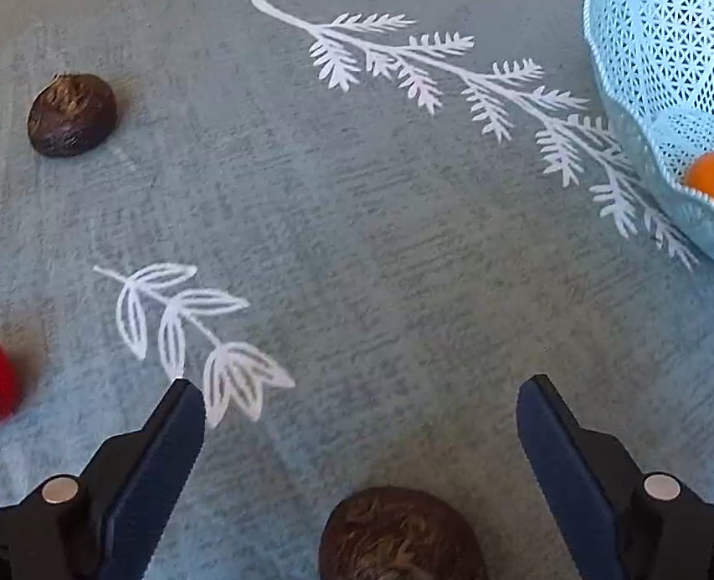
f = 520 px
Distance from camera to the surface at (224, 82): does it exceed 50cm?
Nope
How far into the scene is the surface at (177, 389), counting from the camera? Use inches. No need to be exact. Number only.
4
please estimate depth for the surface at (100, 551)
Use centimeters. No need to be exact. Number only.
6
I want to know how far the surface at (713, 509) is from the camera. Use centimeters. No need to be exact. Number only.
7
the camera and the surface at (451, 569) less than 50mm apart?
Nope
